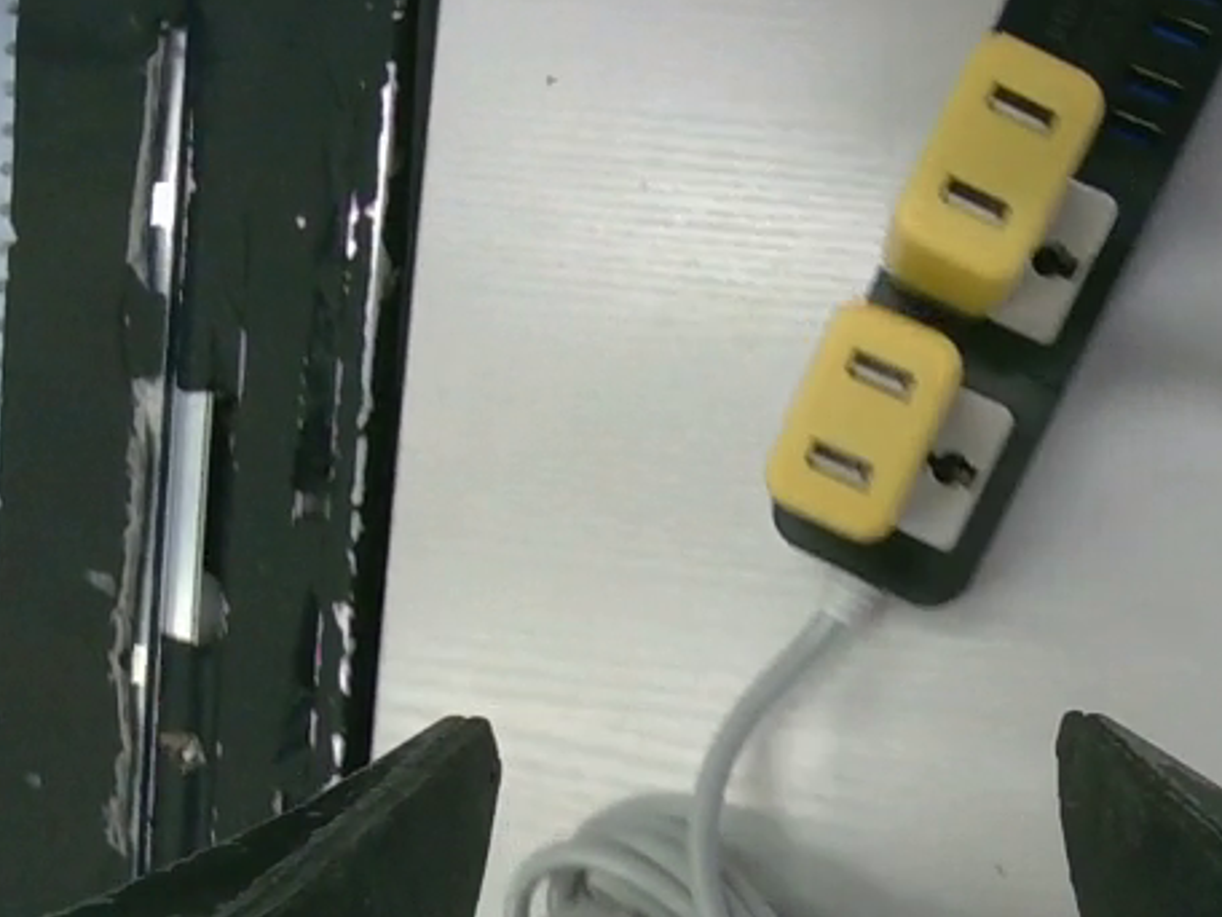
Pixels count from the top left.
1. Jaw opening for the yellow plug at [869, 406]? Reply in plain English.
The yellow plug at [869, 406]: about 0.025 m.
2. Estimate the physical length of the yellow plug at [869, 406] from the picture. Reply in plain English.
Around 0.040 m, longest side.
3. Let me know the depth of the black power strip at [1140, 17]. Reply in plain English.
Somewhere near 0.241 m.
